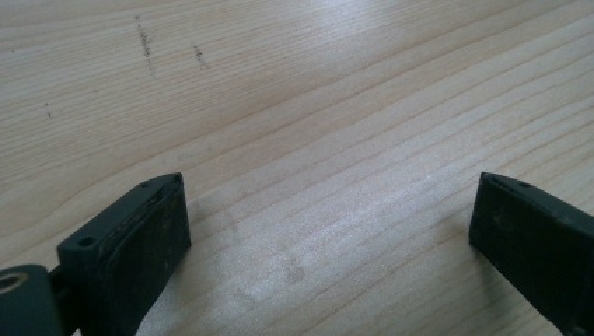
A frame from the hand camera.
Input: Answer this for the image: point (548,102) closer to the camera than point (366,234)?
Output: no
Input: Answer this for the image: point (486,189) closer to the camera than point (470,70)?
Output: yes
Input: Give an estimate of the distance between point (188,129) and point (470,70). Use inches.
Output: about 4.7 in
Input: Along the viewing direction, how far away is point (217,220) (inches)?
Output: about 3.9 in
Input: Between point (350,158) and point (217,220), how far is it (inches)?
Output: about 2.0 in
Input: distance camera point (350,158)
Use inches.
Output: about 4.3 in
